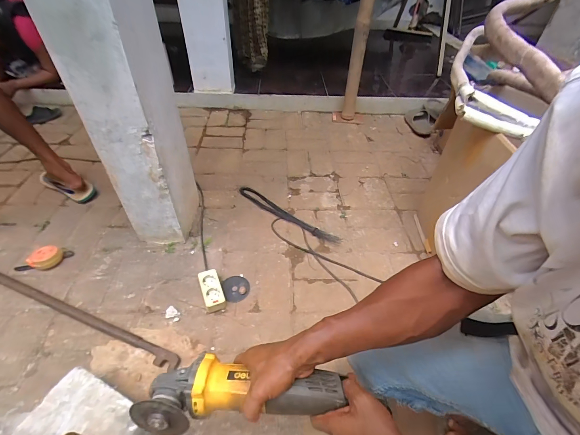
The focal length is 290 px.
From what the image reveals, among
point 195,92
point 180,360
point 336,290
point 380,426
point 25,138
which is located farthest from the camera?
point 195,92

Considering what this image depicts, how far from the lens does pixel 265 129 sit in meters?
1.713

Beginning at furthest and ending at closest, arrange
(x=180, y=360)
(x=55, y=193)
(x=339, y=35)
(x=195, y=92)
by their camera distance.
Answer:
1. (x=339, y=35)
2. (x=195, y=92)
3. (x=55, y=193)
4. (x=180, y=360)

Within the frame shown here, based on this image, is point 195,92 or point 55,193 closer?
point 55,193

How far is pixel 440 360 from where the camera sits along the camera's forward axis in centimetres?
44.9

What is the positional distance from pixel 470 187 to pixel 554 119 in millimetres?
627

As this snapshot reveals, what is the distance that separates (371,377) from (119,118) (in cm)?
77.1

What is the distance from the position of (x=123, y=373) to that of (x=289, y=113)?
1.593 metres

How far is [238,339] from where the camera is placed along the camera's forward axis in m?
0.778

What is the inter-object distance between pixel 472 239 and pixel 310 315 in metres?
0.604

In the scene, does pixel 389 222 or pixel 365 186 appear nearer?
pixel 389 222

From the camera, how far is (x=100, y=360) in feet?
2.386

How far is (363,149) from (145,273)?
1.179 metres

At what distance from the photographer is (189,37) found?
5.556 feet

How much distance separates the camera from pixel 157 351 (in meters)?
0.733

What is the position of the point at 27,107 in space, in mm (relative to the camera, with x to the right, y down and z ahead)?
(-1654, -689, 1843)

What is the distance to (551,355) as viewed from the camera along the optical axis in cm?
24.0

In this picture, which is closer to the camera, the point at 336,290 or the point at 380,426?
the point at 380,426

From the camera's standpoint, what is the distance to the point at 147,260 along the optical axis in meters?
0.962

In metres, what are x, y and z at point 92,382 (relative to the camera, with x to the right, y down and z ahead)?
(-0.406, 0.338, 0.601)

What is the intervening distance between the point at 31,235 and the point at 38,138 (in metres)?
0.343

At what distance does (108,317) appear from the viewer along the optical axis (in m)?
0.809

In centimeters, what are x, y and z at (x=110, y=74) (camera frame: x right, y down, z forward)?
(-38.3, -30.5, 62.4)
